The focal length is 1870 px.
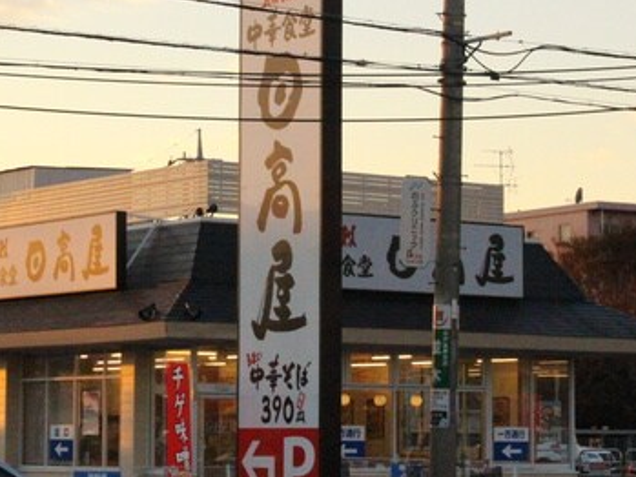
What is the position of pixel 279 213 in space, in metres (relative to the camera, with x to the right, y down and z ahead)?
(-0.50, -0.32, 24.38)

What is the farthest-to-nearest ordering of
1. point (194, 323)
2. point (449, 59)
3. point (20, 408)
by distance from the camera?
1. point (20, 408)
2. point (194, 323)
3. point (449, 59)

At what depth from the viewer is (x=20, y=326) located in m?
36.3

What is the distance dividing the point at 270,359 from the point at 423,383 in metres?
14.3

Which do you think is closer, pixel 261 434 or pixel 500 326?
pixel 261 434

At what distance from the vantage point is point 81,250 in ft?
117

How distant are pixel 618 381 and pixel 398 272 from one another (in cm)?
3876

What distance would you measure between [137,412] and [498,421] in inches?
335

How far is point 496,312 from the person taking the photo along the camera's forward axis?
38.0m

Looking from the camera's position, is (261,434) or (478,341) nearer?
(261,434)

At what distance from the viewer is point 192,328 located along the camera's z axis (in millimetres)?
32526

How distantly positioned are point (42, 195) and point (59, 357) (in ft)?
17.8

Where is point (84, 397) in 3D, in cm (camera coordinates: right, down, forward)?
(-460, 314, 3691)

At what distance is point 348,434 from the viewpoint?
3430 cm

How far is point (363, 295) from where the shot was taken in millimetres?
36111

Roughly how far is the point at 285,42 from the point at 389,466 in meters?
13.9

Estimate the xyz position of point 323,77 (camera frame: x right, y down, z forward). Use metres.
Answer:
(0.07, -2.05, 23.83)

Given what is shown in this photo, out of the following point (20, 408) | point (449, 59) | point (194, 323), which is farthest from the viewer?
point (20, 408)

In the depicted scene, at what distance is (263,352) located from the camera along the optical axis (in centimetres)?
2449

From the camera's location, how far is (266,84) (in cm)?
2466

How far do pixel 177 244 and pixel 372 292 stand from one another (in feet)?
13.0

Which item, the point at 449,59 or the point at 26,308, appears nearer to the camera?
the point at 449,59

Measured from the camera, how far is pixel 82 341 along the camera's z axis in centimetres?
3446
